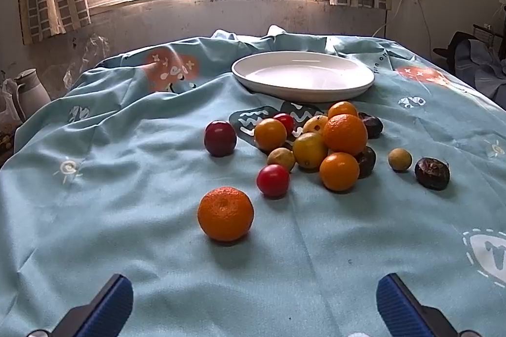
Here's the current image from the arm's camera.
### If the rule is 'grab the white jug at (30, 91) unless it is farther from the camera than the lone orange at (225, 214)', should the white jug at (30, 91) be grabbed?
no

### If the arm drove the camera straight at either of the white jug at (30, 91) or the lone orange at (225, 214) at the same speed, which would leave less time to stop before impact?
the lone orange

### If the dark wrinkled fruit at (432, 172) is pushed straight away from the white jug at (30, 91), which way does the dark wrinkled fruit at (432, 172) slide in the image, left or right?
right

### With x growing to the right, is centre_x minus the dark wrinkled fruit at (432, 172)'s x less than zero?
yes

